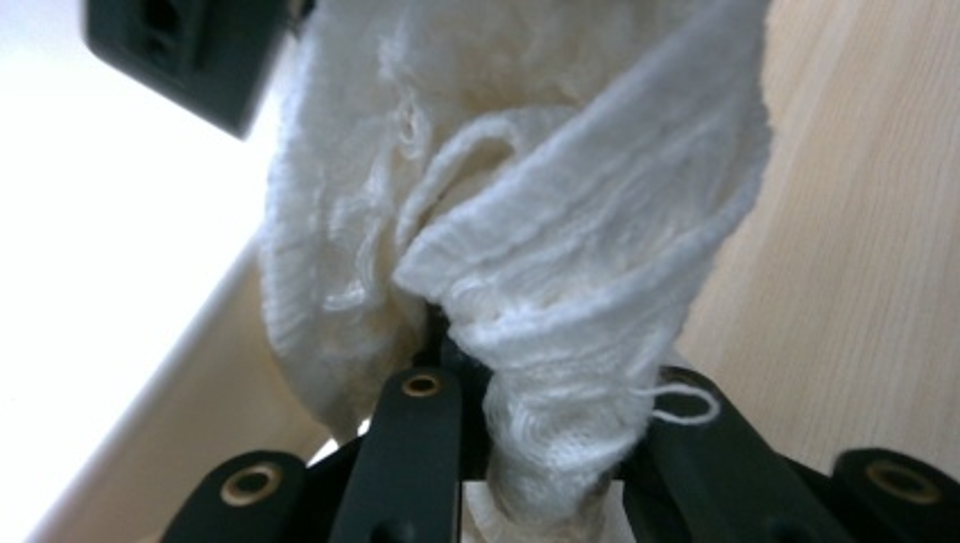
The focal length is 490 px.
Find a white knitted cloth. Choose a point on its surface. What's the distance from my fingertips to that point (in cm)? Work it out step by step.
Where the fingertips would meet: at (522, 304), depth ≈ 11.4 cm
White knitted cloth: at (544, 227), depth ≈ 5.9 cm
Forward = object depth - fingertip depth = 5.9 - 11.4 = -5.5 cm
Right of the fingertips ≈ -0.2 cm
Down from the fingertips ≈ -1.3 cm
Straight-line distance = sqrt(forward^2 + right^2 + down^2) = sqrt((-5.5)^2 + (-0.2)^2 + (-1.3)^2) = 5.7 cm
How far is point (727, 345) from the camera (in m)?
0.179
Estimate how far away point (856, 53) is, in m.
0.220
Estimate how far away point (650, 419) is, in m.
0.068
